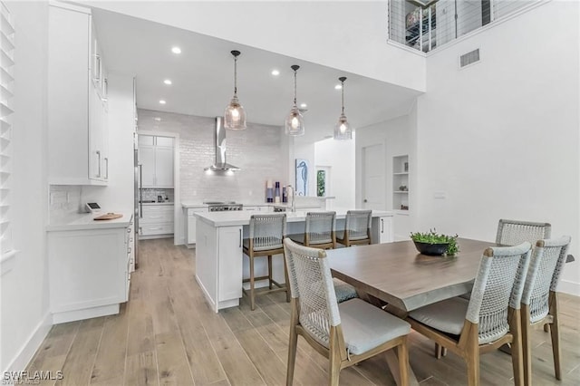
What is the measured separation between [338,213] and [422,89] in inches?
111

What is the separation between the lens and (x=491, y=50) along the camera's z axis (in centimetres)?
383

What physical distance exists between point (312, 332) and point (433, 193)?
3991 millimetres

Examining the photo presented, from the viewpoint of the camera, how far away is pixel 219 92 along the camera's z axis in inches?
187

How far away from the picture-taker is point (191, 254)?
5.03 meters

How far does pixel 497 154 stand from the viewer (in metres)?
3.79

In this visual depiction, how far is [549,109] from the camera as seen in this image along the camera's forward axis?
129 inches

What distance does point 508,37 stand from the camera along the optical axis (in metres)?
3.65

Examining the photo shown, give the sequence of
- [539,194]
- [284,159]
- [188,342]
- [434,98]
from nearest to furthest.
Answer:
[188,342]
[539,194]
[434,98]
[284,159]

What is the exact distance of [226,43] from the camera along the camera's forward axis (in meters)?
3.10

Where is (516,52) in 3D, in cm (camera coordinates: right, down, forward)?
(292, -182, 358)

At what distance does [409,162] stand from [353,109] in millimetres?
1557

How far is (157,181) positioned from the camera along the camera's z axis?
6418 mm

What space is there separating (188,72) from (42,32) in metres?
1.83

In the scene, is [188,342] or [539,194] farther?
[539,194]

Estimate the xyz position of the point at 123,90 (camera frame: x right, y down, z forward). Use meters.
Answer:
(-2.31, -1.43, 3.85)

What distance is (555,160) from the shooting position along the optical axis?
325cm

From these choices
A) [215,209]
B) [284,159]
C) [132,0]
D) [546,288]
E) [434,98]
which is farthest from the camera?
[284,159]

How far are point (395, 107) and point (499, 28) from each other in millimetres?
1975

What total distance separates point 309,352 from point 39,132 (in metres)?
2.66

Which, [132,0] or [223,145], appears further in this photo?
[223,145]

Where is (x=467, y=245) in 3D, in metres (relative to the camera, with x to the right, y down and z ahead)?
(1.48, 0.43, 2.31)

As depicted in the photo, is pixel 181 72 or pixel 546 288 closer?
pixel 546 288
